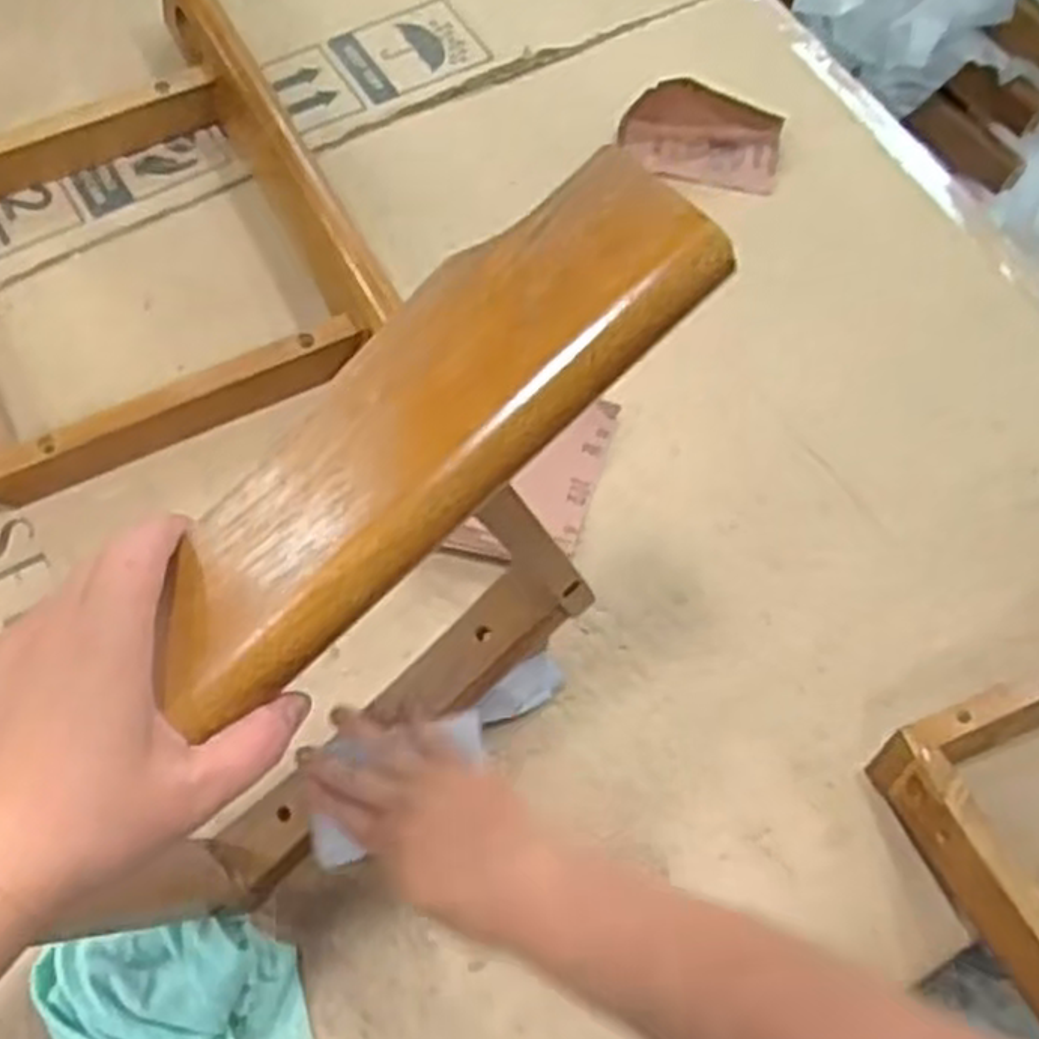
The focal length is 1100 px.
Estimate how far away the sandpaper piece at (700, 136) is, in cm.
92.4
